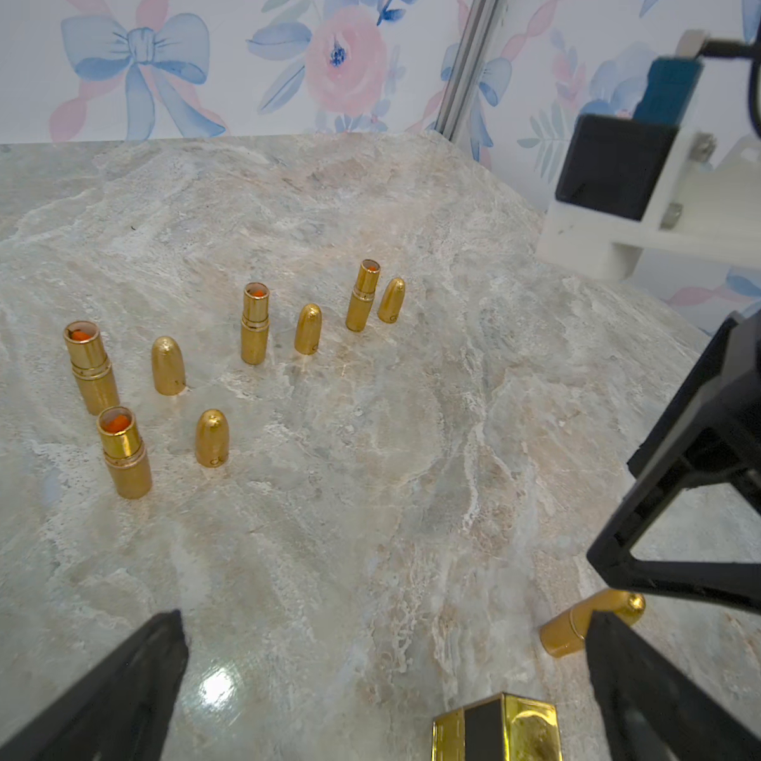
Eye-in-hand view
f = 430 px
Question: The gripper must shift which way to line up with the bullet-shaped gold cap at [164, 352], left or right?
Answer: Looks like left.

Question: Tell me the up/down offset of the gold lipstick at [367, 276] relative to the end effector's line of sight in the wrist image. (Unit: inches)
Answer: 0.2 inches up.

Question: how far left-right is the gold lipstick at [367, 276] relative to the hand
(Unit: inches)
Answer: Roughly 0.6 inches to the left.

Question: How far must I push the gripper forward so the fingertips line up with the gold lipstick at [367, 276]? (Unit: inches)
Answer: Something like 11.1 inches.

